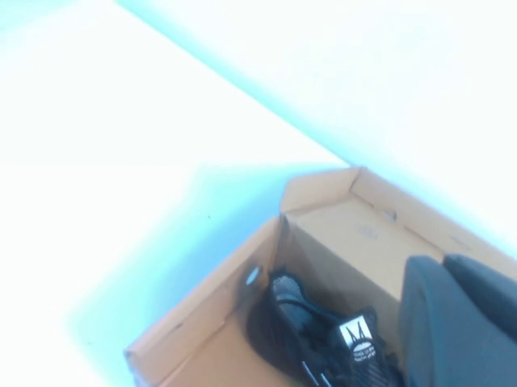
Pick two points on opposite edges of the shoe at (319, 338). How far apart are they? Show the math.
True size ≈ 16.7 cm
Edges: (252, 308), (393, 371)
Apparent size = √((393 - 252)² + (371 - 308)²) = 154 px
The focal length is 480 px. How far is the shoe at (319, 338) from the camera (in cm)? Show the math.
Depth = focal length × true size / apparent size = 480 × 16.7 / 154 = 52.1 cm
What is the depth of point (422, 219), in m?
0.646
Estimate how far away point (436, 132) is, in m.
0.601
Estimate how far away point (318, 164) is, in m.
0.753
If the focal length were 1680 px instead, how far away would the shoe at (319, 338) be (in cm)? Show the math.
Depth = focal length × true size / apparent size = 1680 × 16.7 / 154 = 182.2 cm
